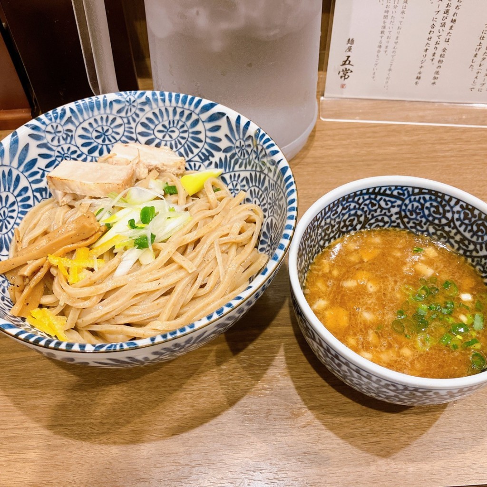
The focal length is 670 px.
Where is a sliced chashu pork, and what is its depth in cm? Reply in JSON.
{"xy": [88, 180], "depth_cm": 48.0}
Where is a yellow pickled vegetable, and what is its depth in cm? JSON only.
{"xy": [76, 264], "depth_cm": 44.6}
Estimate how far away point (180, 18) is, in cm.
48.8
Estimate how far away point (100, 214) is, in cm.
47.4
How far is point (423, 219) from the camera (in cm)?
46.7
